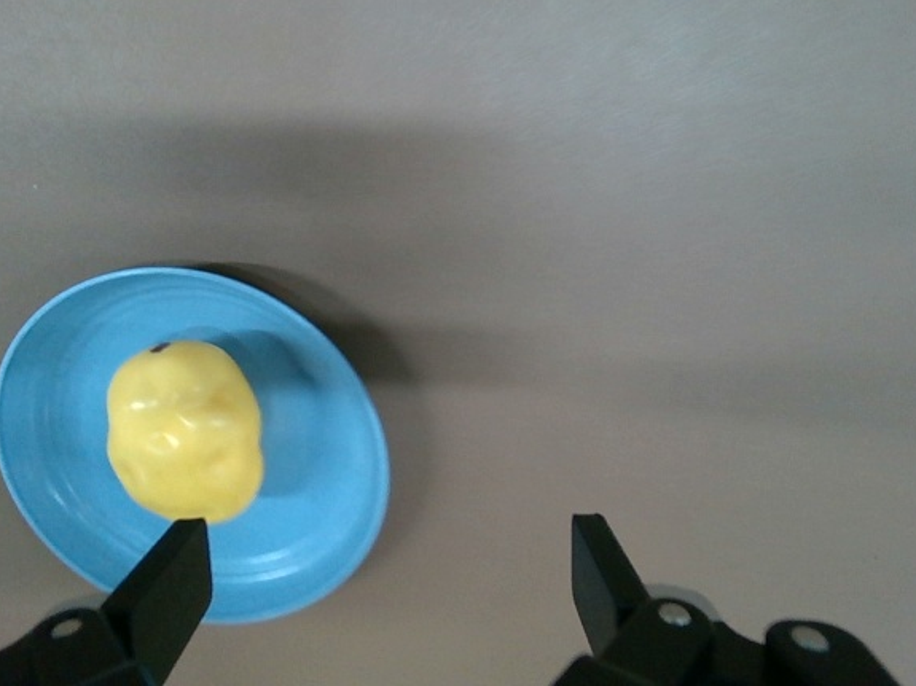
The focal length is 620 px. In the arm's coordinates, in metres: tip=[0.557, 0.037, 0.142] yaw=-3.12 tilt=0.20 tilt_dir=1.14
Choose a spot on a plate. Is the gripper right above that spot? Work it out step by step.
Plate: at (306, 533)
Spot straight below the gripper: (431, 348)
Gap right in the image: about -0.065 m
Gap up in the image: about -0.100 m
Image right, in the arm's axes = (cos(yaw), sin(yaw)) = (cos(-3.12), sin(-3.12)) = (-1.000, -0.022)
Image up, in the arm's axes = (-sin(yaw), cos(yaw)) = (0.022, -1.000)
Move = gap right * image right + gap up * image up = -0.065 * (-1.000, -0.022) + (-0.100) * (0.022, -1.000) = (0.063, 0.101) m
New position = tip + move = (0.557, 0.037) + (0.063, 0.101) = (0.620, 0.138) m
Length of the move = sqrt(0.063^2 + 0.101^2) = 0.119 m
Lined up (within 0.02 m)? 0.119 >= 0.02, so no
